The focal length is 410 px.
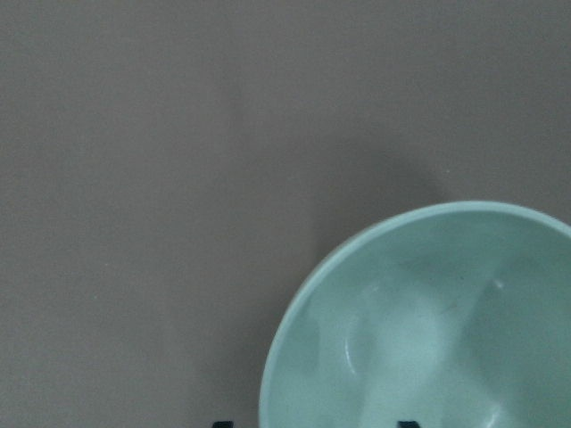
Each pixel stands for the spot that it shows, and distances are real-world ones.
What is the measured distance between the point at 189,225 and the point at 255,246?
3.1cm

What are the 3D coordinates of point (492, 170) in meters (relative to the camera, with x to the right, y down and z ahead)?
(0.095, -0.021, 0.190)

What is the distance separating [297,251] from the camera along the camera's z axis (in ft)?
0.614

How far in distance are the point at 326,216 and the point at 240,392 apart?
0.299 ft

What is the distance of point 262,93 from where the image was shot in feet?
0.586

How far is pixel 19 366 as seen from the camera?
7.22 inches

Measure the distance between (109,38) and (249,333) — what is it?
0.461 ft

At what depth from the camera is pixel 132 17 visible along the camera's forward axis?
17.2cm

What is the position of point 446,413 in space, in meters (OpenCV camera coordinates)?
(0.074, 0.091, 0.191)

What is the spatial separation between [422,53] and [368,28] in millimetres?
26

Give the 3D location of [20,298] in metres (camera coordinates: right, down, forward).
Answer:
(-0.116, 0.036, 0.180)

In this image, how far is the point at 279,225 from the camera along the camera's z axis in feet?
0.608

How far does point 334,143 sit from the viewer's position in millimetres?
183

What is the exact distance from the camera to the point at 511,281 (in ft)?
0.591

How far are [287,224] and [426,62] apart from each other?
0.094 meters

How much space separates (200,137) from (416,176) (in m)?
0.097

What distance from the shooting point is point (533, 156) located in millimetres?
191

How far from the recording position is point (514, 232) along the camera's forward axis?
0.160 meters
